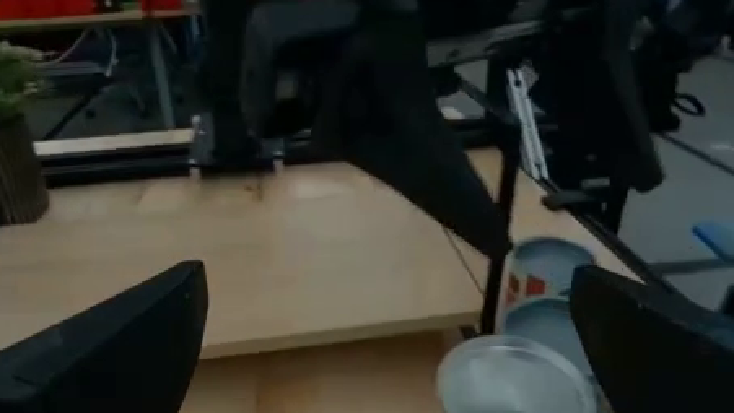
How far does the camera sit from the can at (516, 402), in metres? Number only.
0.237

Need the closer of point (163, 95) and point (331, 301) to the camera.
point (331, 301)

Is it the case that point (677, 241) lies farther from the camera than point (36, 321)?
Yes

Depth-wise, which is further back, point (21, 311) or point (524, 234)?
point (524, 234)

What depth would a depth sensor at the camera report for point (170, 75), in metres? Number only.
3.278

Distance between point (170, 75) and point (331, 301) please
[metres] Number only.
3.270

